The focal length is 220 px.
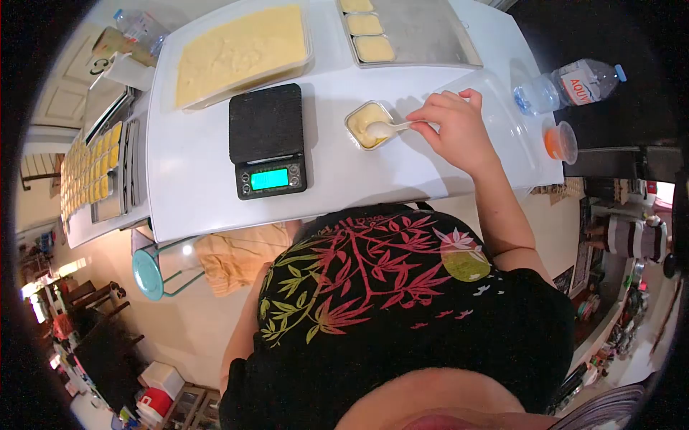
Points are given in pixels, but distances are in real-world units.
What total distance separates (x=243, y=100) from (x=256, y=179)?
14.8cm

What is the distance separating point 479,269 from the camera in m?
0.196

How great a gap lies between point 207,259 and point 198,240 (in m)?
0.136

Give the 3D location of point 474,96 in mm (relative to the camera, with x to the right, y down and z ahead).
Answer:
(162, -169, 224)

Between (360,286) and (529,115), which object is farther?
(529,115)

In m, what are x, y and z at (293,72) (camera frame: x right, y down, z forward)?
(-0.101, -0.257, 0.302)

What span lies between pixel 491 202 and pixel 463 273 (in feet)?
0.412

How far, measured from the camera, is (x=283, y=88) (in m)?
0.312

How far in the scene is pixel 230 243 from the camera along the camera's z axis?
46.33 inches

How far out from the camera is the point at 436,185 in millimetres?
392

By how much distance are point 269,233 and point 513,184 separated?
1.139 meters

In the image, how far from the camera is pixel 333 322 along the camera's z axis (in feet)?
0.607

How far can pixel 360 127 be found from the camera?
0.335m

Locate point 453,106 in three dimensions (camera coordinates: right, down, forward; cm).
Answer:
(11.9, -13.8, 21.4)

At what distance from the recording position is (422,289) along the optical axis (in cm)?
18.8

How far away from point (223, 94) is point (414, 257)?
38.9 centimetres

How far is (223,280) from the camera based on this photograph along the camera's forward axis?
1.194 m

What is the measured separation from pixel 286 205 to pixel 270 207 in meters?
0.030

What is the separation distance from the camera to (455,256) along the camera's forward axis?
0.208 m
